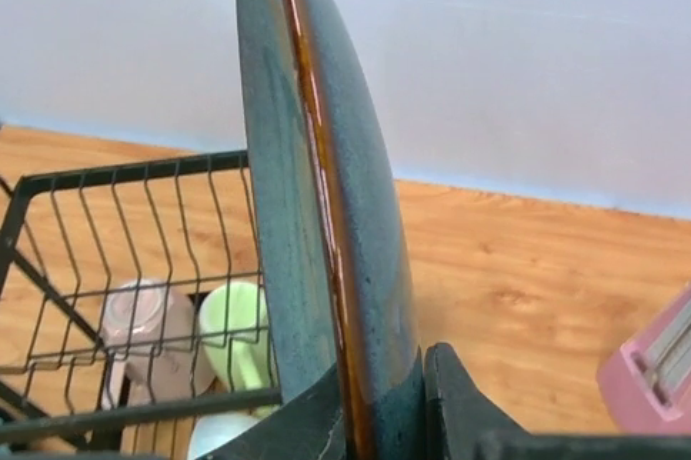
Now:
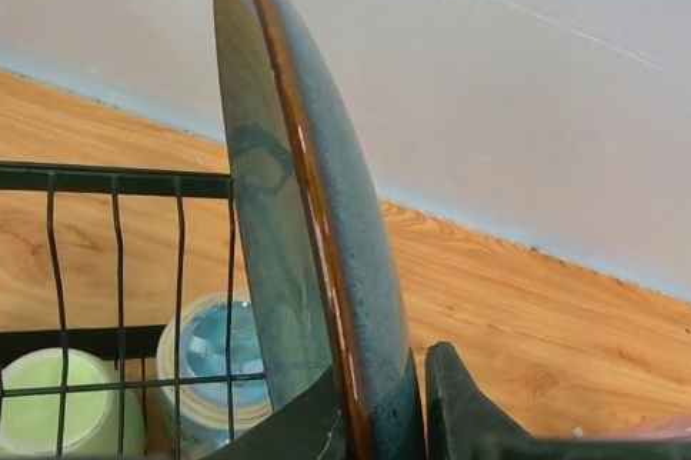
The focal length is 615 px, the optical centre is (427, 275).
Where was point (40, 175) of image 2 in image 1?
[206, 158]
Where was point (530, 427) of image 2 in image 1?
[609, 345]
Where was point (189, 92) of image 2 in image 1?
hidden
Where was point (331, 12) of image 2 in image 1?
[395, 54]
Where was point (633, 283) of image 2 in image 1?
out of view
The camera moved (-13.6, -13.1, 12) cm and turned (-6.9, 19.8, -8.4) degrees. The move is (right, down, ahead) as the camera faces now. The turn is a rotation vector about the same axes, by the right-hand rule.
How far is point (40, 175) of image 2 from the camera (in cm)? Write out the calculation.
In image 1: (206, 158)
Lens distortion: small
With the camera's turn undone = (206, 158) rotated by (6.9, -19.8, 8.4) degrees = (-63, -15)
Shift in y = -15 - 175 = -190 px
Pixels from centre = -15 - 275 = -290 px
Depth = (focal length · move down - pixels from centre · move ahead) / shift = (615 · (-13.1) - (-290) · 12) / (-190) = (-8056.5 - (-3480)) / (-190) = -4576.5 / (-190) = 24.1 cm
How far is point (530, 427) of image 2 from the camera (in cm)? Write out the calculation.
In image 1: (609, 345)
Lens distortion: small
With the camera's turn undone = (609, 345) rotated by (6.9, -19.8, 8.4) degrees = (385, 278)
Shift in y = 278 - 427 = -149 px
Pixels from centre = 278 - 275 = 3 px
Depth = (focal length · move down - pixels from centre · move ahead) / shift = (615 · (-13.1) - 3 · 12) / (-149) = (-8056.5 - 36) / (-149) = -8092.5 / (-149) = 54.3 cm
